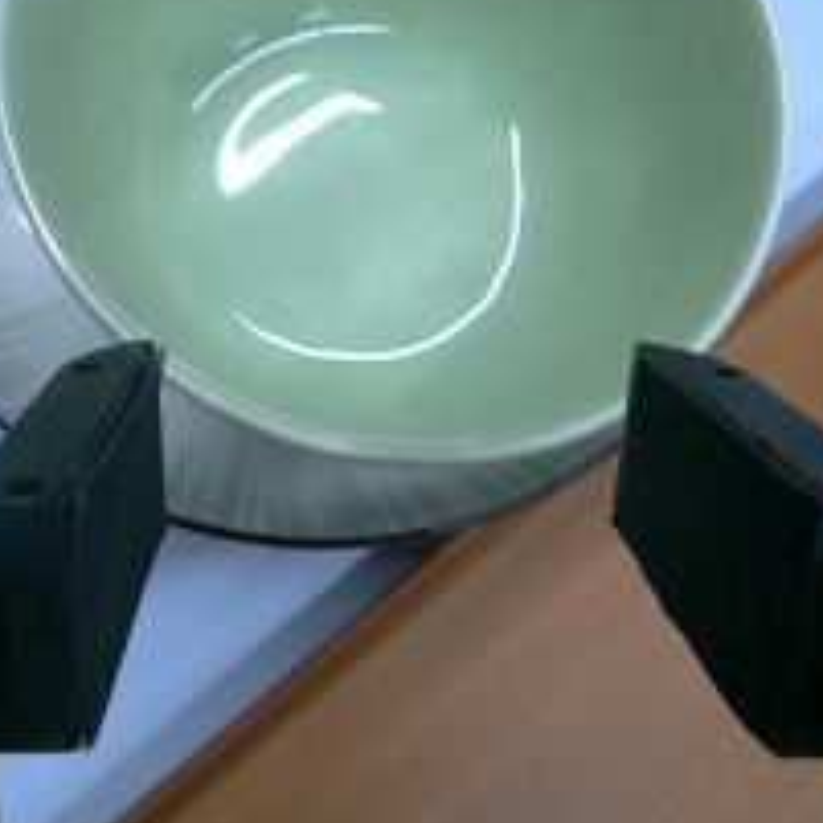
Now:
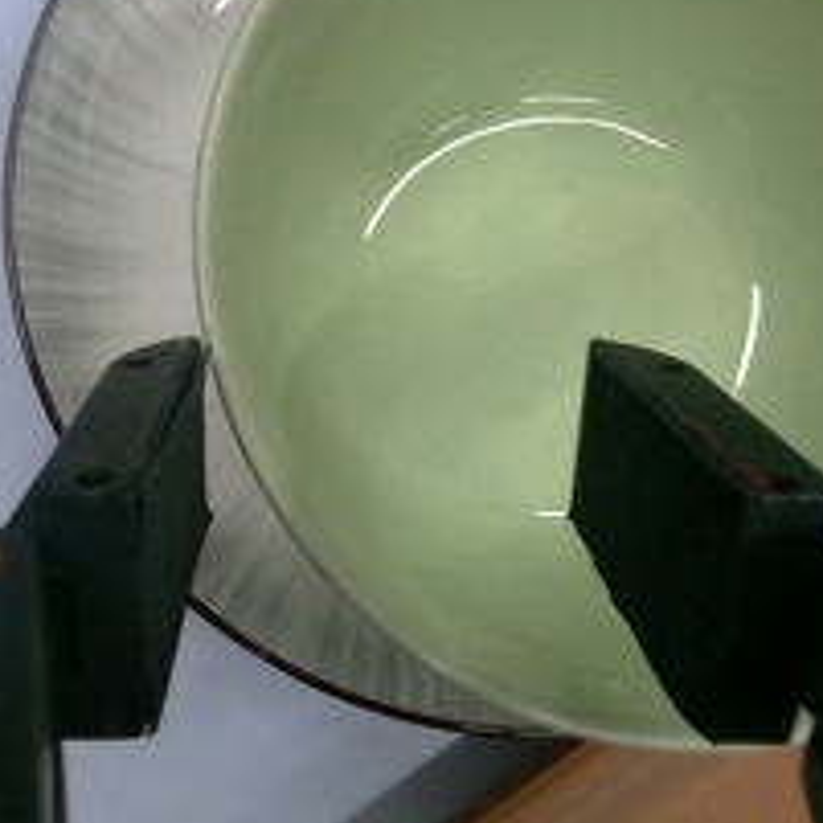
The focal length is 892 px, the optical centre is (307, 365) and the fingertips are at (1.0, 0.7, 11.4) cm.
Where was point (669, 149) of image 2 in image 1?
[439, 50]
